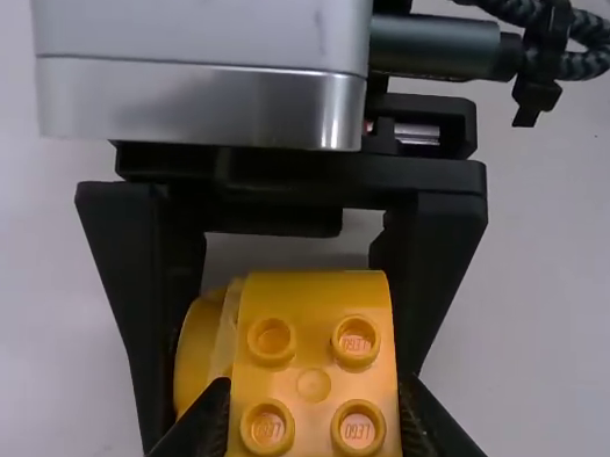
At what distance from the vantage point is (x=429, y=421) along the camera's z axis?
0.229 feet

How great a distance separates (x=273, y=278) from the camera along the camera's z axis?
0.102m

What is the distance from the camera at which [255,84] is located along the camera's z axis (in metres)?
0.060

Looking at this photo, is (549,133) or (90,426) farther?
(549,133)

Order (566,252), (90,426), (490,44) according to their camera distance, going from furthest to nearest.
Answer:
1. (566,252)
2. (90,426)
3. (490,44)

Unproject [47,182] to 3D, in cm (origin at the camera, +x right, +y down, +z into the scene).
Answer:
(-11.8, -2.1, 20.9)

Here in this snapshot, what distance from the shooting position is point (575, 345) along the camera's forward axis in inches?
6.52

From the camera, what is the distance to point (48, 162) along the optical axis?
0.711ft

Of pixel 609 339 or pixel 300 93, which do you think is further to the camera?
pixel 609 339

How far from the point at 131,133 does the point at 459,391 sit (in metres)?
0.136

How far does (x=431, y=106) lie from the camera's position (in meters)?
0.121

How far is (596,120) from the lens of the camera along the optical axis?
0.839 feet

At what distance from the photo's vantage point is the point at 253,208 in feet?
0.506

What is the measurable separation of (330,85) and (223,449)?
61 mm

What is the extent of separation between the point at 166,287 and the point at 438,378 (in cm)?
9.8

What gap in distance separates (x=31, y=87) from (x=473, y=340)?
261 millimetres

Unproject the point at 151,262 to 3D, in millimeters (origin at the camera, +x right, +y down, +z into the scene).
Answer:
(-38, 8, 112)

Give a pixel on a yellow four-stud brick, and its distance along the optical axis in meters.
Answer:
(314, 384), 0.087 meters
